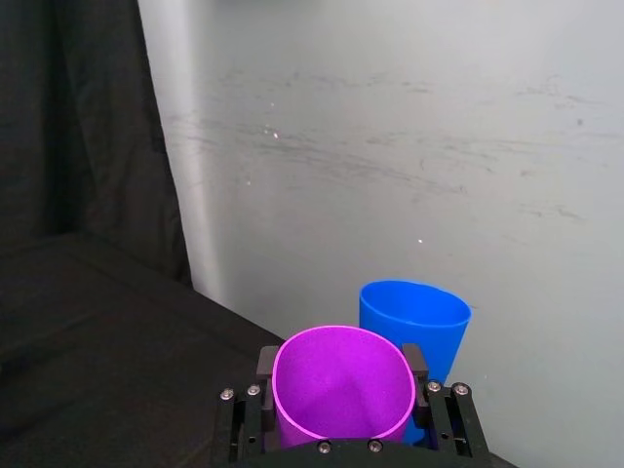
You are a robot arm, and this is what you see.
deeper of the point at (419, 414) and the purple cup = The purple cup.
